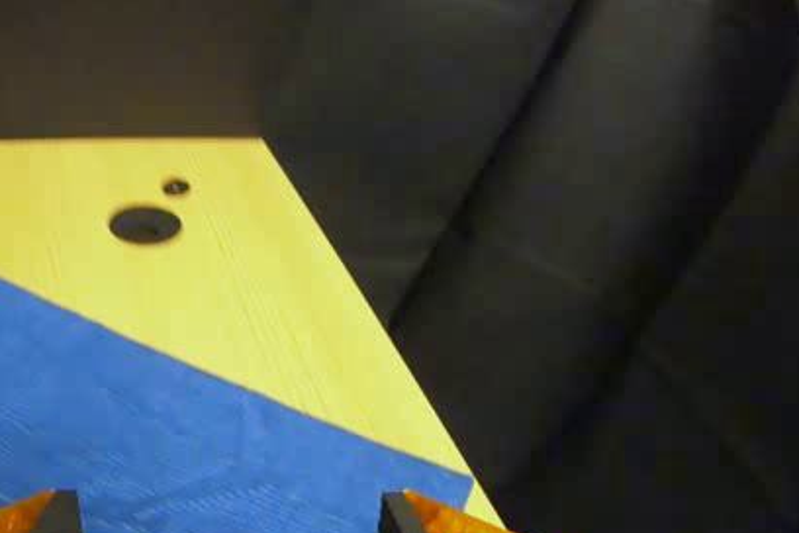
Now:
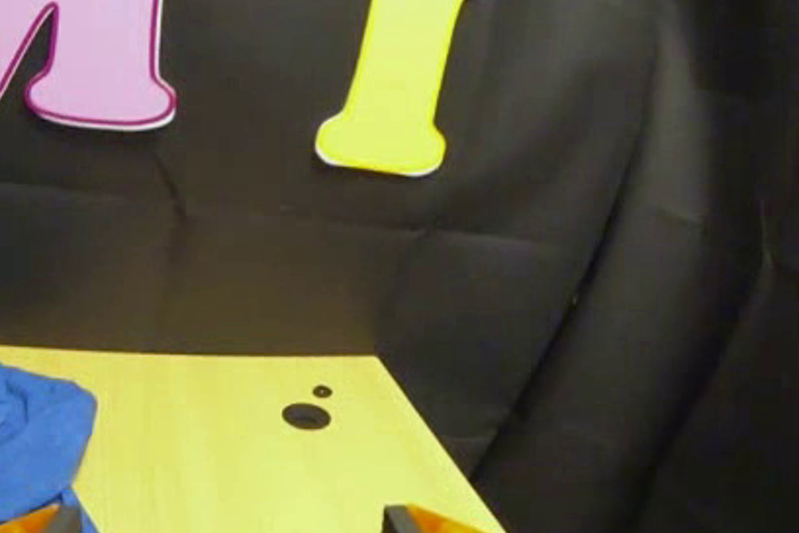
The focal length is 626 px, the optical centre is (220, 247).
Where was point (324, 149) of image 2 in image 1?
out of view
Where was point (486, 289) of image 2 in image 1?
[417, 57]
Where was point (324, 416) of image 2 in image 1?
[173, 224]
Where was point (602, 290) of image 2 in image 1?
[573, 79]
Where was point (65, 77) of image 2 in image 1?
out of view
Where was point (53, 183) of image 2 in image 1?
out of view
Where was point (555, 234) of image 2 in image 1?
out of view
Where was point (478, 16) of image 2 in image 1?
out of view
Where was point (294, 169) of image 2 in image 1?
out of view
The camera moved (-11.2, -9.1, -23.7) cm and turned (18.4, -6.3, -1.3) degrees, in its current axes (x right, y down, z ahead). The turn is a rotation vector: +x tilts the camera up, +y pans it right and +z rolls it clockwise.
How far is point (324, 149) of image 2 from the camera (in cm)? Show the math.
Same point in image 1: out of view, so can't triangulate
Depth ≈ 71.3 cm
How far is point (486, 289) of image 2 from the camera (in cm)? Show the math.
Same point in image 1: (417, 57)
Lens distortion: too large to triangulate
Depth ≈ 86.5 cm
